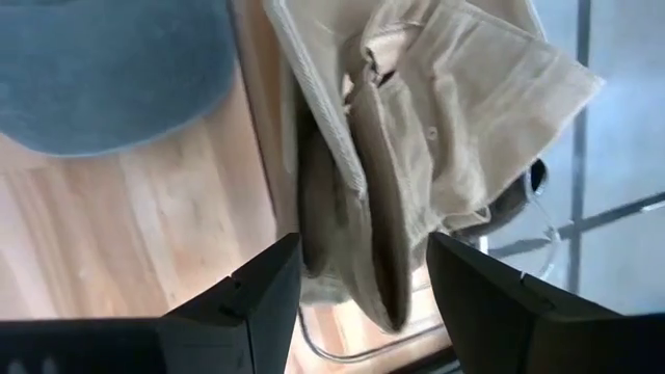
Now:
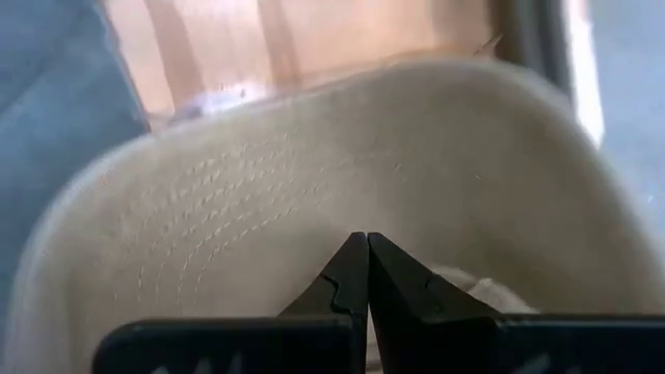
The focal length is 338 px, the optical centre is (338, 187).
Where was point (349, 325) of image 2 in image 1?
on the gripper
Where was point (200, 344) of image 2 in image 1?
on the gripper
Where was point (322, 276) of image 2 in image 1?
on the gripper
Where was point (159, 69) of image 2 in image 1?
out of view
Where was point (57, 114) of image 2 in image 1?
out of view
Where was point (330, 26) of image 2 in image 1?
out of view
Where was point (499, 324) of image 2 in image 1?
on the gripper
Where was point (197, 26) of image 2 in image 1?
out of view
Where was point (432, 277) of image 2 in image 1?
on the gripper
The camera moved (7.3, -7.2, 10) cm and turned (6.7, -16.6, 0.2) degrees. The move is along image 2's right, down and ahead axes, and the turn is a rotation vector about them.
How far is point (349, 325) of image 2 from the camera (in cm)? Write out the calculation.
Match in image 1: it moves with the camera, so can't triangulate
Depth ≈ 3.5 cm
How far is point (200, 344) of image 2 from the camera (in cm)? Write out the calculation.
Match in image 1: it moves with the camera, so can't triangulate
Depth ≈ 3.5 cm
